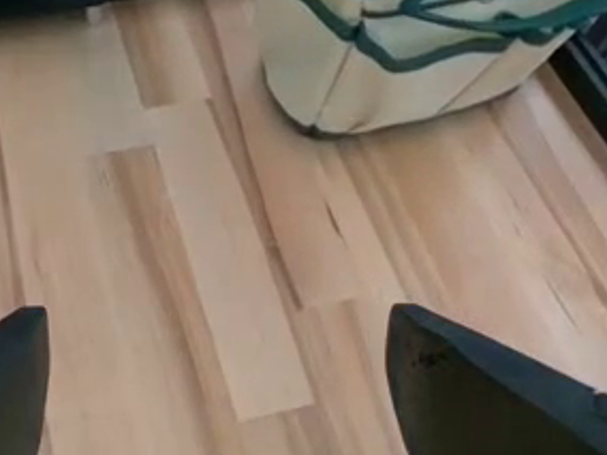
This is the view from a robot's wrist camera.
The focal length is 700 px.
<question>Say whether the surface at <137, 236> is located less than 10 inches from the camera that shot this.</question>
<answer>No.</answer>
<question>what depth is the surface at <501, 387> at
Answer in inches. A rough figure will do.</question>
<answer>3 inches.</answer>
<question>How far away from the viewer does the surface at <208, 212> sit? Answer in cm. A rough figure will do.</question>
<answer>41 centimeters.</answer>
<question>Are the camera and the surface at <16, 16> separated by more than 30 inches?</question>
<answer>No.</answer>
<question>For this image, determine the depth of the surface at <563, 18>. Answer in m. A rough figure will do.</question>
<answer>0.39 meters.</answer>
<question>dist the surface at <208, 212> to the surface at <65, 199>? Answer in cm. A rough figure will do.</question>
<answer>8 centimeters.</answer>
